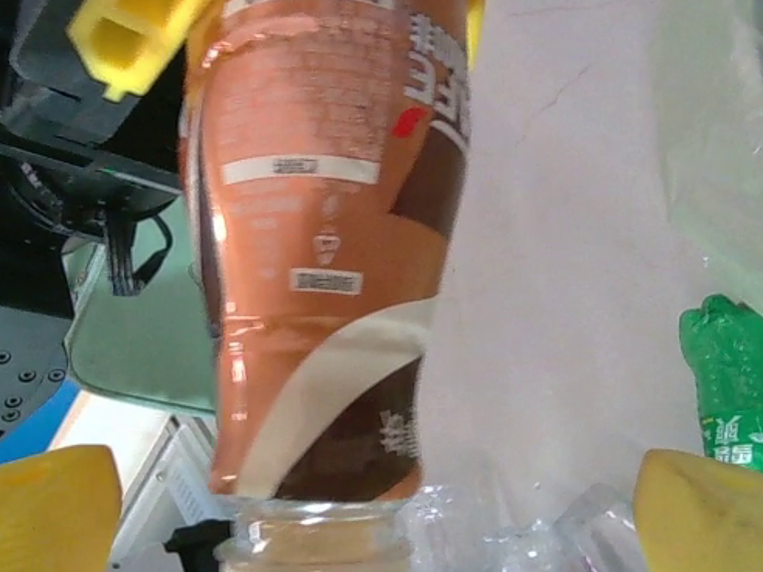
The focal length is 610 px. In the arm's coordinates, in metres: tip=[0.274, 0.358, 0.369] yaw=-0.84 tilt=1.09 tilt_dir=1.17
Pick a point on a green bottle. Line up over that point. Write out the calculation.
Green bottle: at (760, 399)
Going straight down, the gripper lands at: (382, 477)
Offset right in the picture: about 0.020 m
Offset up in the picture: about 0.067 m
Picture right, in the arm's axes = (cos(yaw), sin(yaw)) = (cos(-0.84), sin(-0.84)) = (0.667, -0.745)
Picture up, in the arm's axes = (-sin(yaw), cos(yaw)) = (0.745, 0.667)
Move = offset right * picture right + offset up * picture up = 0.020 * (0.667, -0.745) + 0.067 * (0.745, 0.667) = (0.063, 0.030) m
Goal = tip + move = (0.274, 0.358) + (0.063, 0.030) = (0.337, 0.388) m
Length of the move = sqrt(0.063^2 + 0.030^2) = 0.070 m
Lined up to begin with (within 0.02 m)? 0.070 >= 0.02, so no
